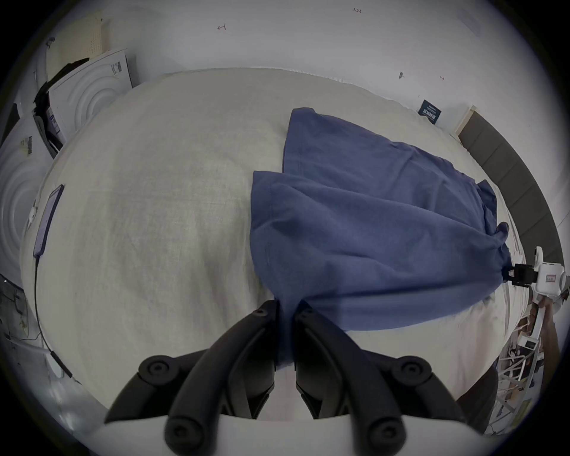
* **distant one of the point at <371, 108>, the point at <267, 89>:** the point at <371, 108>
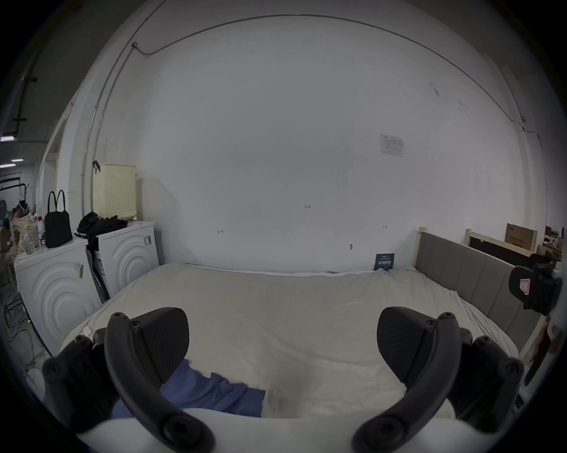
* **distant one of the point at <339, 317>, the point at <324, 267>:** the point at <324, 267>
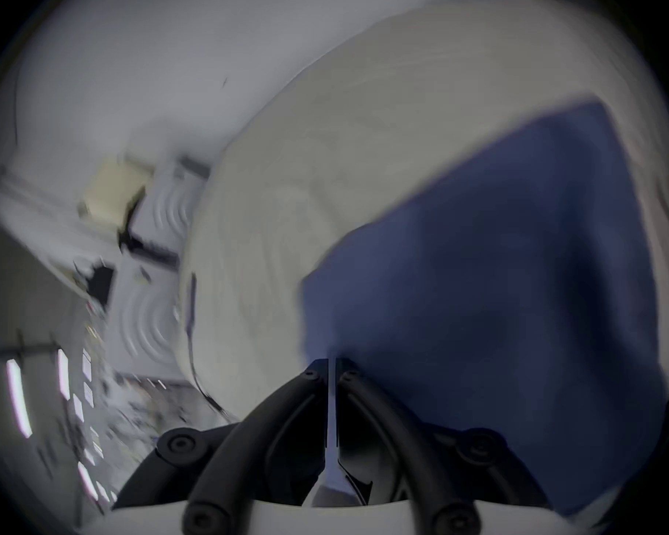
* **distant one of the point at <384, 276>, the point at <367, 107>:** the point at <367, 107>
